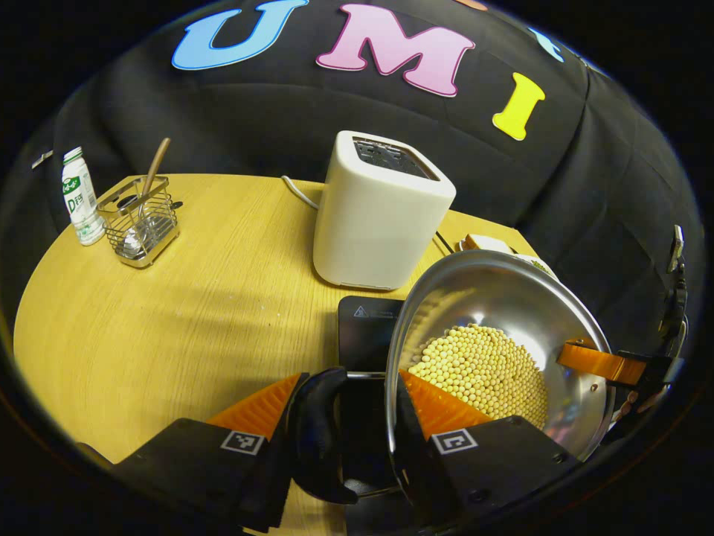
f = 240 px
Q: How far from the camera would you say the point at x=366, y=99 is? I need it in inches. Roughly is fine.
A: 18 inches.
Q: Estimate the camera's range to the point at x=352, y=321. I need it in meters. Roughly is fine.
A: 0.22 meters.
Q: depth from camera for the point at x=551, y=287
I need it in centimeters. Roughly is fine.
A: 20 centimeters.
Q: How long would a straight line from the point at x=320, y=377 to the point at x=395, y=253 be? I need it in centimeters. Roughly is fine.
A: 17 centimeters.
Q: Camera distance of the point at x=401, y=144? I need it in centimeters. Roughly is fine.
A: 33 centimeters.
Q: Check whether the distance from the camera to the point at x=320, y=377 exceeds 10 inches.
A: No.
